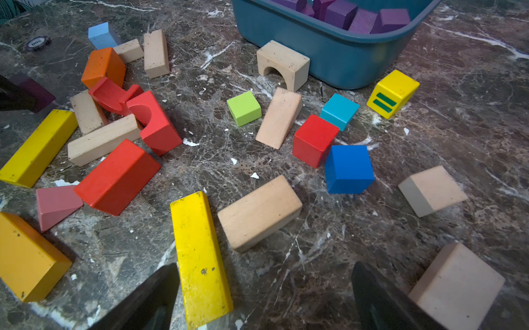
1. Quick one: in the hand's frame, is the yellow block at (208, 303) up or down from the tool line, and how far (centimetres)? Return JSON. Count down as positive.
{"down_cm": 4.6}
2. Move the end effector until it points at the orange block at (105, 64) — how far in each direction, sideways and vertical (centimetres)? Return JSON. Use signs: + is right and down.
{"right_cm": -20.4, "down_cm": -9.4}
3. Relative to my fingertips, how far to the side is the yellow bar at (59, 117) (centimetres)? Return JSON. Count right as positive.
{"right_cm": -24.6}
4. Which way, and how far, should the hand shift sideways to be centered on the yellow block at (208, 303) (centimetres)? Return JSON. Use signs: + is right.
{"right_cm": -3.8}
